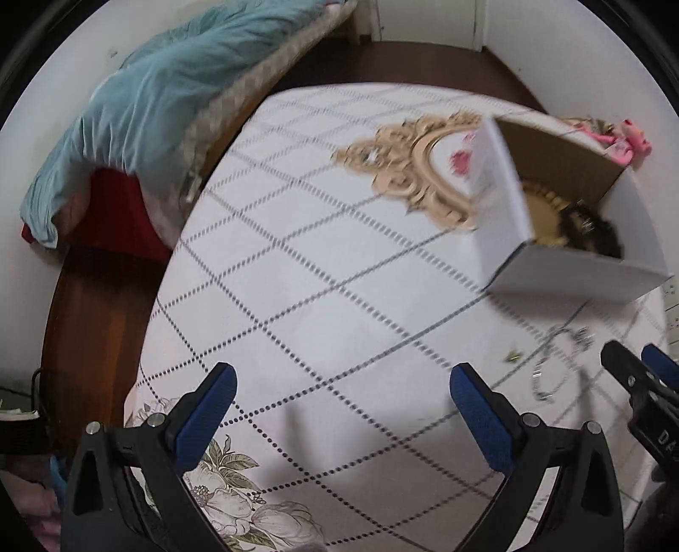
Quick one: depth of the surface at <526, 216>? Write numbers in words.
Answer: Eleven centimetres.
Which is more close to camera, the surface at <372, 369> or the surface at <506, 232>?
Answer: The surface at <506, 232>.
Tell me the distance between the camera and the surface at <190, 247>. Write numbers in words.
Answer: Twenty-two centimetres.
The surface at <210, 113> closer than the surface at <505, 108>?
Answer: No.
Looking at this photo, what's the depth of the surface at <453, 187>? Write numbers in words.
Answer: Twenty centimetres.
